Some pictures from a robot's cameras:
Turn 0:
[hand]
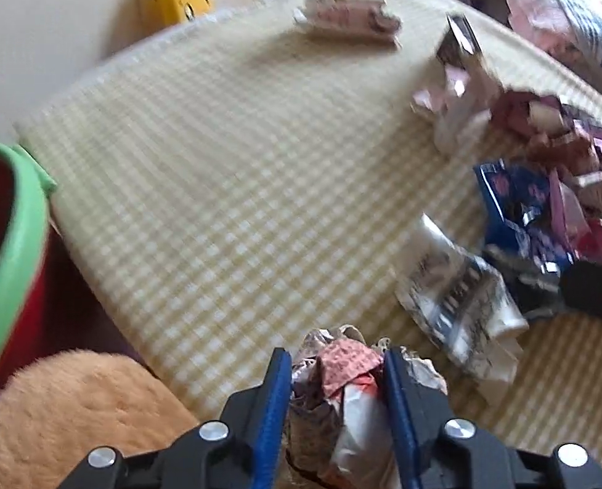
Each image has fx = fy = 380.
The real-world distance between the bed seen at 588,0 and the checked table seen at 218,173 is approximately 838 mm.
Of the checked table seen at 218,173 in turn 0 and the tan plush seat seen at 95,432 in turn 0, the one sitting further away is the checked table.
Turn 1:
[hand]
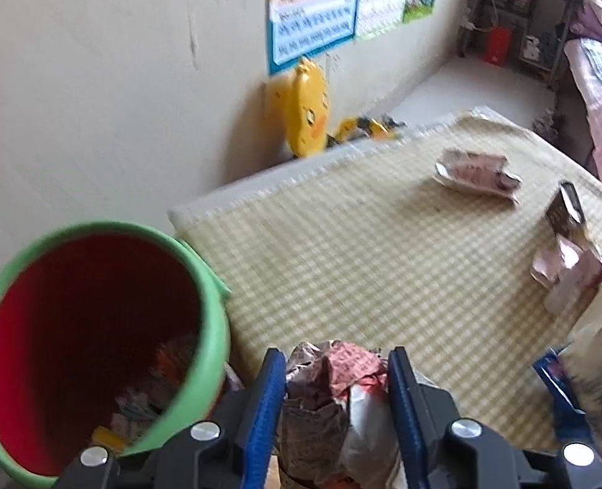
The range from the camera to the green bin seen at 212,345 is 239 mm.
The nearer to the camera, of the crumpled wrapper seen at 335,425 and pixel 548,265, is the crumpled wrapper seen at 335,425.
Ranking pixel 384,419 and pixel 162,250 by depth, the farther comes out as pixel 162,250.
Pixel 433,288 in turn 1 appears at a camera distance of 308 mm.
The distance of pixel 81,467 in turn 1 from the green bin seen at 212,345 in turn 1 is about 180 mm.
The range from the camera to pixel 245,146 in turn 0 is 252 mm.
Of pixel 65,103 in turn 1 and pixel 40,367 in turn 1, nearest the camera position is pixel 40,367 in turn 1.
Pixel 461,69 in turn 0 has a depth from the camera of 278 mm.
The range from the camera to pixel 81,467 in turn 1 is 61 mm.
